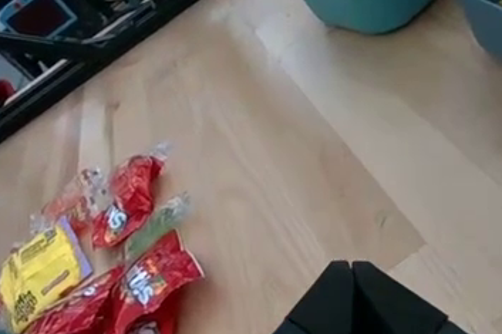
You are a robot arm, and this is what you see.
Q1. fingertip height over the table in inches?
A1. 4.2

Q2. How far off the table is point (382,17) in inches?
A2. 0.8

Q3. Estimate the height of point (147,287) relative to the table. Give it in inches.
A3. 0.8

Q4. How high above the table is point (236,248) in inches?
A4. 0.0

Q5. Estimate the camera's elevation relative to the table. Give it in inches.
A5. 7.6

